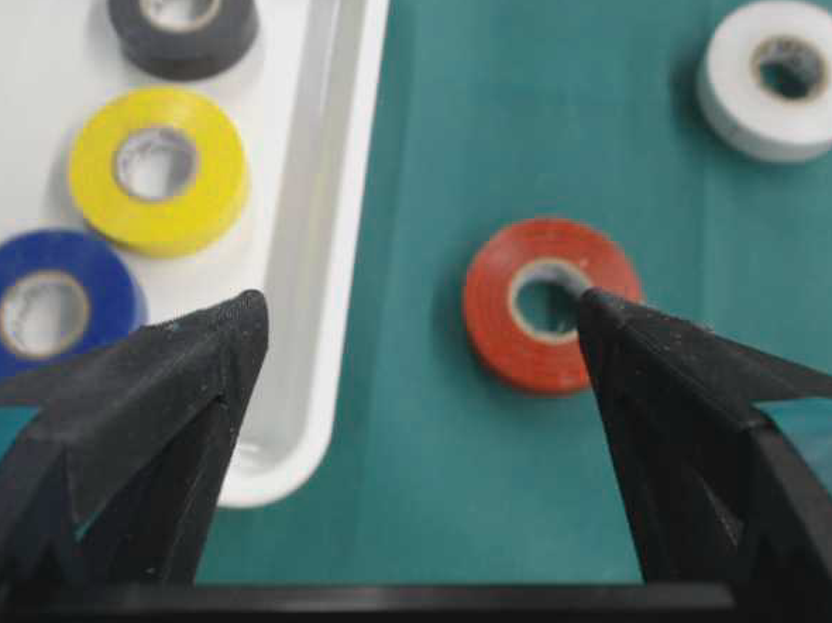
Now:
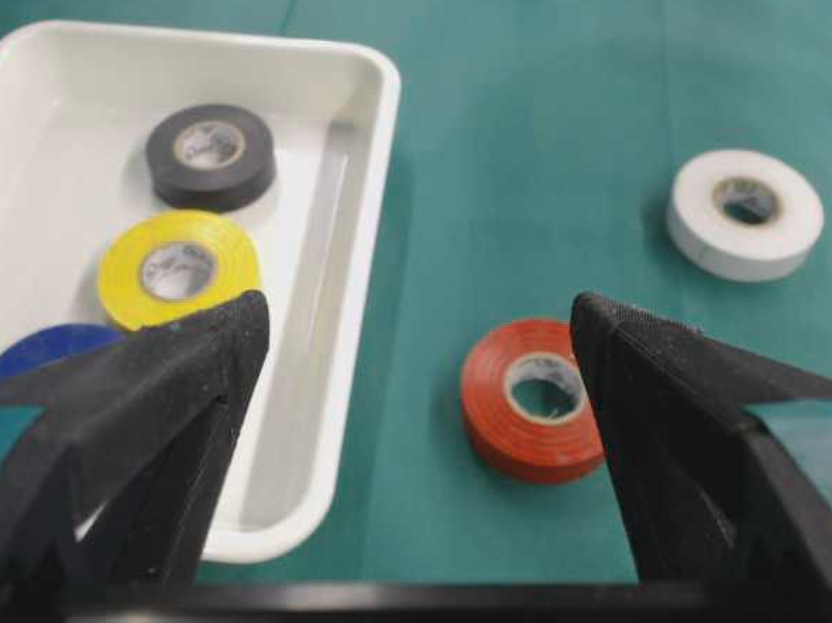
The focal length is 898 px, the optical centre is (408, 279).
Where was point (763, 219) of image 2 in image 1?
[804, 89]
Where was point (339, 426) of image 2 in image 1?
[335, 359]
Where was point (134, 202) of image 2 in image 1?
[101, 68]
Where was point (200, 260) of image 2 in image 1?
[179, 144]
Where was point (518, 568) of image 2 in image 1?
[516, 486]
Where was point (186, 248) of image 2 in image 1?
[163, 133]
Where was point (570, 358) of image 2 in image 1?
[580, 266]
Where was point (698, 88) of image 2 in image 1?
out of view
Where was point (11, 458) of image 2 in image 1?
on the gripper
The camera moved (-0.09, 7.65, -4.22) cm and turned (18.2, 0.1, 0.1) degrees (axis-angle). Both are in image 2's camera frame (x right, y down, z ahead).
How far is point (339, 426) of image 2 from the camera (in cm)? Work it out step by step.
Match in image 1: (335, 359)
Lens distortion: small
With the camera's turn undone = (335, 359) rotated by (-18.2, -0.1, -0.1) degrees = (328, 666)
Shift in y = 666 − 426 = 240 px
Pixels from centre = 666 − 279 = 387 px
Depth = (focal length × move down − pixels from centre × move ahead) / shift = (898 × 7.65 − 387 × (-4.22)) / 240 = (6869.7 − (-1633.14)) / 240 = 8502.84 / 240 = 35.4 cm
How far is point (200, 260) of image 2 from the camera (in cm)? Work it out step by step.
Match in image 1: (179, 144)
Lens distortion: small
With the camera's turn undone = (179, 144) rotated by (-18.2, -0.1, -0.1) degrees = (177, 432)
Shift in y = 432 − 260 = 172 px
Pixels from centre = 432 − 279 = 153 px
Depth = (focal length × move down − pixels from centre × move ahead) / shift = (898 × 7.65 − 153 × (-4.22)) / 172 = (6869.7 − (-645.66)) / 172 = 7515.36 / 172 = 43.7 cm
